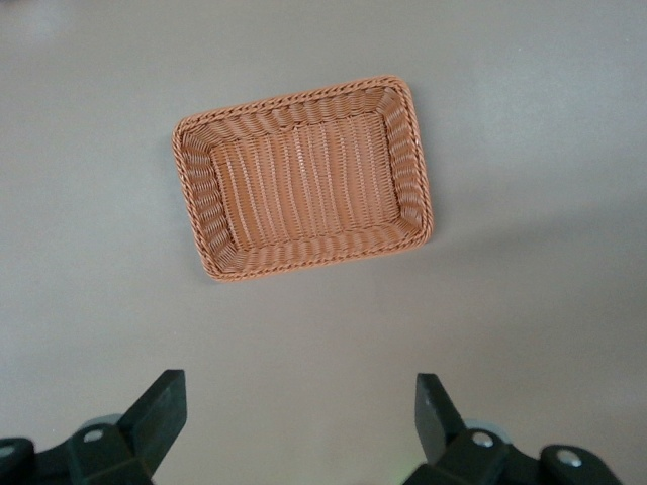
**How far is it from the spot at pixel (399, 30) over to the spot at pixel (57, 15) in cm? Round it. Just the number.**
52

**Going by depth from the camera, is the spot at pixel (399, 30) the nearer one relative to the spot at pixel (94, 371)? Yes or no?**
yes

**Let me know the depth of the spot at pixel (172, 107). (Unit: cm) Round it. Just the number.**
61

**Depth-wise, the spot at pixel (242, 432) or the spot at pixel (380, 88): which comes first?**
spot at pixel (380, 88)

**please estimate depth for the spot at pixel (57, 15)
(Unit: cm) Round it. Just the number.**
59

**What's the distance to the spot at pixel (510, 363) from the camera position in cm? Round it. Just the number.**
65

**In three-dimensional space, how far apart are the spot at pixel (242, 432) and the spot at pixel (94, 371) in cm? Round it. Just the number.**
28

